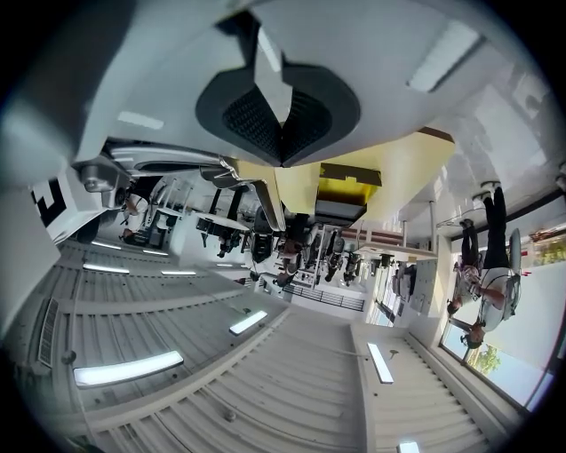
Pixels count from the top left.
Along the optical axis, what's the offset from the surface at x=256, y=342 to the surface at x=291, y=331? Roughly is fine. Roughly 1.8 m.
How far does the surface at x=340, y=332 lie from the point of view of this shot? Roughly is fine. Estimated at 8.0 m.
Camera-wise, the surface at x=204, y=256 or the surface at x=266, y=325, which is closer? The surface at x=266, y=325 is the nearer one.
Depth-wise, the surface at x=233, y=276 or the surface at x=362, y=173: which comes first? It's the surface at x=362, y=173.
